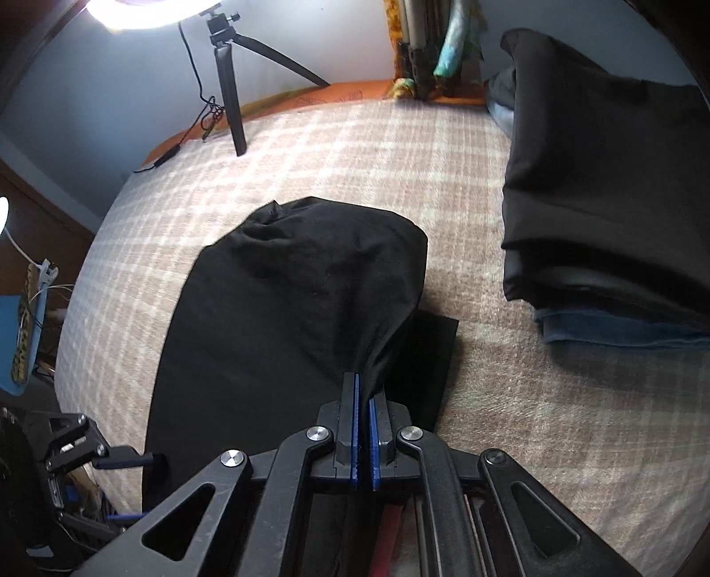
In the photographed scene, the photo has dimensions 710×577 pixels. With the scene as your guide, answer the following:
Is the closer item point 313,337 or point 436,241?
point 313,337

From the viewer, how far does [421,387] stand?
5.19 inches

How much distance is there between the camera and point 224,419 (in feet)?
0.45

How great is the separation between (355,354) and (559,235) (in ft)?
0.35

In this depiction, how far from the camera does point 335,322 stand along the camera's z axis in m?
0.13

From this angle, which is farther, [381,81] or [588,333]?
[381,81]

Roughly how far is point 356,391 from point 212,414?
0.330 feet

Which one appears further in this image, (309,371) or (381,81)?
(381,81)

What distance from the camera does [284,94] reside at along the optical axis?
32.3 centimetres

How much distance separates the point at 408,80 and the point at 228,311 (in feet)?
0.92

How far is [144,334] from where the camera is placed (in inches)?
8.52

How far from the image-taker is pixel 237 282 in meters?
0.16

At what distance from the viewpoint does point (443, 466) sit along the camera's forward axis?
6.0 cm

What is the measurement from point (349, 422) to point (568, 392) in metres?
0.13

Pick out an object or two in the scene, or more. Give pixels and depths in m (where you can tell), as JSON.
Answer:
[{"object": "ring light", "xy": [147, 12]}, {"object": "tripod", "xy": [230, 79]}, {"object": "pants", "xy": [301, 301], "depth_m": 0.144}]

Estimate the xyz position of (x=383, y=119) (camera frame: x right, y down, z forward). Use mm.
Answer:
(26, -192, 233)

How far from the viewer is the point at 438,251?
17.0 centimetres

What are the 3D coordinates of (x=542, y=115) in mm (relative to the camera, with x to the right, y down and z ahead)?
(101, -105, 96)
